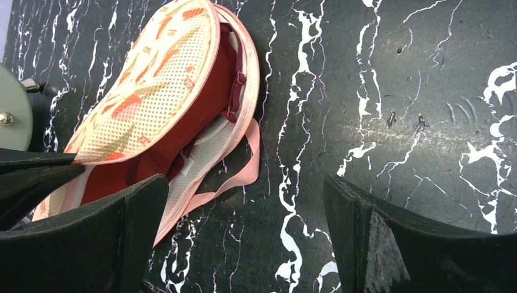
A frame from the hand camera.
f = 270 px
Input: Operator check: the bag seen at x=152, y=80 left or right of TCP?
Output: Left
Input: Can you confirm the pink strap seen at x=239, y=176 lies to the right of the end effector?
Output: No
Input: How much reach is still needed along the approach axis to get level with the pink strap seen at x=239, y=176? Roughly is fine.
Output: 7 cm
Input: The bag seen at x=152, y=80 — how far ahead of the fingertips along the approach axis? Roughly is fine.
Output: 10 cm
